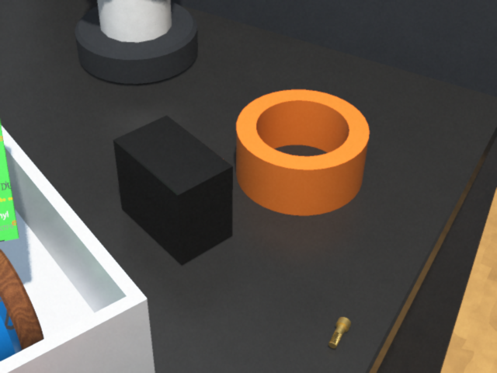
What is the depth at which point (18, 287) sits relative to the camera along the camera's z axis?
0.458m

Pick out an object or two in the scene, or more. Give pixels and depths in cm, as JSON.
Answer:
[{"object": "block", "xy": [175, 188], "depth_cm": 53.3}]

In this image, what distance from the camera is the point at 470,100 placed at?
2.444ft

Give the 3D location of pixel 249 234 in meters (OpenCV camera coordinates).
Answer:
(0.001, 0.037, 0.603)

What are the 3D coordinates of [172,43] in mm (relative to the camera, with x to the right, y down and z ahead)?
(-74, -138, 748)

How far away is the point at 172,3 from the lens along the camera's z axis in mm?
809

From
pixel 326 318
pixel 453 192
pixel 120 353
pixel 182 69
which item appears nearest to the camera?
pixel 120 353

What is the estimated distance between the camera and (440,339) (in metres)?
0.989

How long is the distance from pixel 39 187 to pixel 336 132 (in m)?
0.259

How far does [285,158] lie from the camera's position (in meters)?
0.597

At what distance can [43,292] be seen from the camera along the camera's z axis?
55.1cm

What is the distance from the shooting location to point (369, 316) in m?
0.543

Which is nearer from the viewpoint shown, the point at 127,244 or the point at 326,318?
the point at 326,318

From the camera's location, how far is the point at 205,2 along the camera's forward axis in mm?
859

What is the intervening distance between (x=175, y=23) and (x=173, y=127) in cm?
22.7

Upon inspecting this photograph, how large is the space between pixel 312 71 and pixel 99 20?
0.222 metres

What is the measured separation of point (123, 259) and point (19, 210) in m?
0.097

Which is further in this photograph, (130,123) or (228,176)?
(130,123)
